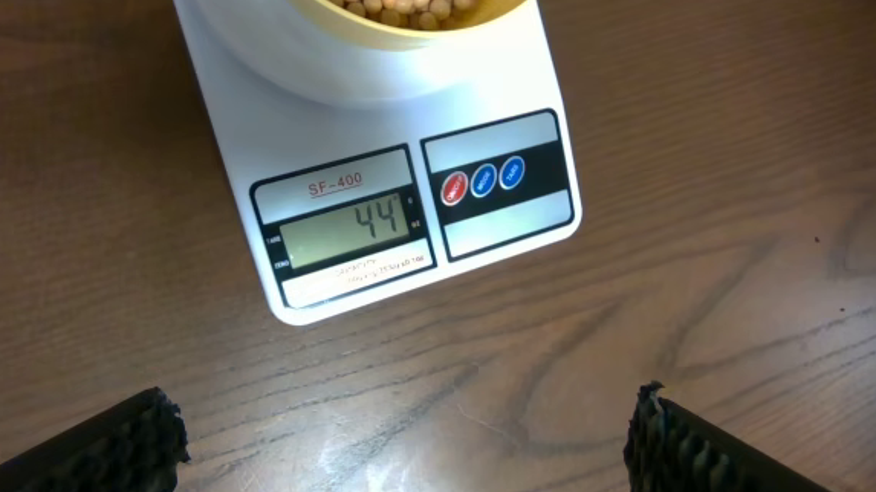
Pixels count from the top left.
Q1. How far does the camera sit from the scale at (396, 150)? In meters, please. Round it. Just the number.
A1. 0.21

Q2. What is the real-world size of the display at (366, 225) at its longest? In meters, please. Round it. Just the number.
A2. 0.05

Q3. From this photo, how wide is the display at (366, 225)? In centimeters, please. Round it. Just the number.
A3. 2

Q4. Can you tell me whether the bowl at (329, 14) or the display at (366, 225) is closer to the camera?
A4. bowl

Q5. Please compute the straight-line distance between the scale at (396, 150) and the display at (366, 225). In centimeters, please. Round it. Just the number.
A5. 3

